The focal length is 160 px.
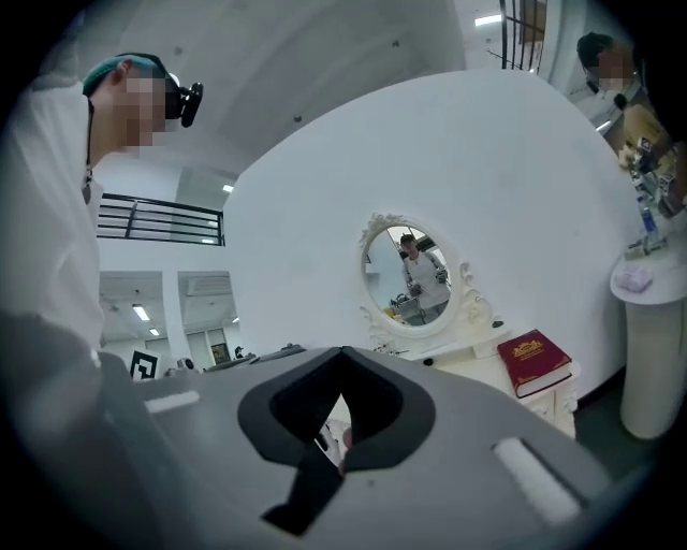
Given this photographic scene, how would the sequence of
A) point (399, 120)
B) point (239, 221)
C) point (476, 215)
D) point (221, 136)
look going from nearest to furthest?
point (476, 215) < point (399, 120) < point (239, 221) < point (221, 136)

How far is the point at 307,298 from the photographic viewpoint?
1.19m

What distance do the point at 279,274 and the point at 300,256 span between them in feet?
1.01

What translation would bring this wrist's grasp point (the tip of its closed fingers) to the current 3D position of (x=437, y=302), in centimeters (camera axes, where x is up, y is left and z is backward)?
(-11.7, -46.5, -64.0)

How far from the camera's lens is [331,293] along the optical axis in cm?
107.6

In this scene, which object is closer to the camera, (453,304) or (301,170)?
(453,304)

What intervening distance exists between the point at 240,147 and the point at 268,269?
440.8cm

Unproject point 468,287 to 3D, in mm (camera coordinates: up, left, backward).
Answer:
(-87, -569, -651)

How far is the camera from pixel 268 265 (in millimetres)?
1492

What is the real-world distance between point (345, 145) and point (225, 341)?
20.099 ft

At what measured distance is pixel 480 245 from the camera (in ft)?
2.08

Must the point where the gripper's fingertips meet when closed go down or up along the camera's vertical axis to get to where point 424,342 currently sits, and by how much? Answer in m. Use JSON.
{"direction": "down", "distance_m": 0.316}

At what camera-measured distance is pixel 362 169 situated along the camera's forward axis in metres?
0.99

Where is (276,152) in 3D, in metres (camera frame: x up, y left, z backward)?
(1.387, 0.830, -1.605)

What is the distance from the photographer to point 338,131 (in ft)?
3.67

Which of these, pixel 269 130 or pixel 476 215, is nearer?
pixel 476 215

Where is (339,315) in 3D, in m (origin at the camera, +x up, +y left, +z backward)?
(-0.303, 0.042, -1.032)

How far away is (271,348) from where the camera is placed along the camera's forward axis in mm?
1472

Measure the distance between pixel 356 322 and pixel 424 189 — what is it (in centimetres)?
85.7

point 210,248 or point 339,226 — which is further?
point 210,248

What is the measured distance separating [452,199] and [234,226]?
8.489 ft

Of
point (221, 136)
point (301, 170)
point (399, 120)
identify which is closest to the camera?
point (399, 120)

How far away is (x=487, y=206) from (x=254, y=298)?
207.7 cm

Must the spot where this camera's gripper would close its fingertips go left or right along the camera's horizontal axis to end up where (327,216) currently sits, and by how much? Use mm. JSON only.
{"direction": "left", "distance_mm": 123}

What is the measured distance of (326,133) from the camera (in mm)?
1186

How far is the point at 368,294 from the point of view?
3.024 ft

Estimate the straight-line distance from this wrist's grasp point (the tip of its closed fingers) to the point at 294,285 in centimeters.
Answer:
123.7
